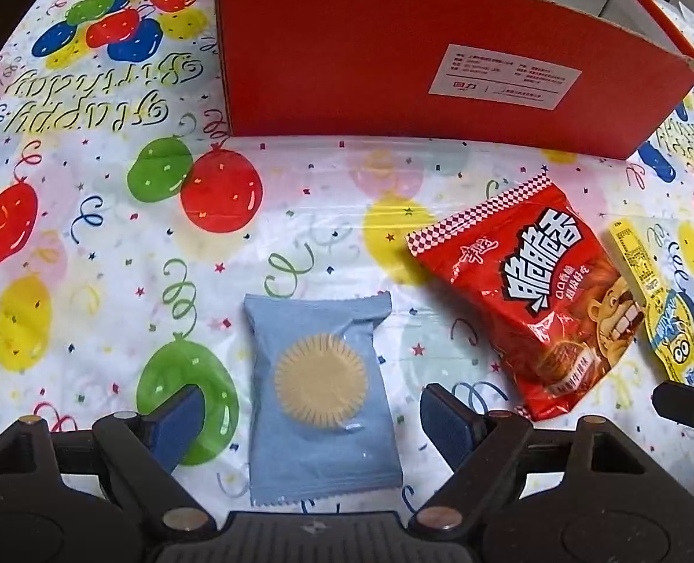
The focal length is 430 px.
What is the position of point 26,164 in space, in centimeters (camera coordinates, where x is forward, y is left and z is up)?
(20.1, 19.0, 7.2)

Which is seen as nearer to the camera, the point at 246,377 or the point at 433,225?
the point at 246,377

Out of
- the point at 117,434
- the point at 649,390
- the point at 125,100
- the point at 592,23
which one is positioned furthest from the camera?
the point at 125,100

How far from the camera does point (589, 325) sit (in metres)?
0.18

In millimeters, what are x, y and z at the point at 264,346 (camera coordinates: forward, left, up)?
(169, 32, -26)

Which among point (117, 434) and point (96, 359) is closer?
point (117, 434)

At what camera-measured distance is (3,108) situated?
0.709 feet

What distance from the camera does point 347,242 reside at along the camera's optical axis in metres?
0.21

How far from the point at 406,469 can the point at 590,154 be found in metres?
0.24

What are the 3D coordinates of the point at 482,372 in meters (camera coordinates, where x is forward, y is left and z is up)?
(0.193, -0.064, -0.042)

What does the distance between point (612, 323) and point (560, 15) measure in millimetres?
145

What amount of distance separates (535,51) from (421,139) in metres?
0.09

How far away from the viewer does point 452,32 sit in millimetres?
166

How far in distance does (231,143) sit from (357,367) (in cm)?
13.8

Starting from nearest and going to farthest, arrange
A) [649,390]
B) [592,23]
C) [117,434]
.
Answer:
[117,434]
[592,23]
[649,390]

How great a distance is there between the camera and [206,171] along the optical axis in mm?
212

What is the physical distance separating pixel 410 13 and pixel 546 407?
6.98 inches

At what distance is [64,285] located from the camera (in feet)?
0.58

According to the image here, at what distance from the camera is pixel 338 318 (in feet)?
0.58

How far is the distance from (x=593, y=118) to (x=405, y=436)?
0.22 m

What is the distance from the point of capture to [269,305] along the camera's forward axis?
18.0 cm

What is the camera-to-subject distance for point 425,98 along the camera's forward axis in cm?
21.0
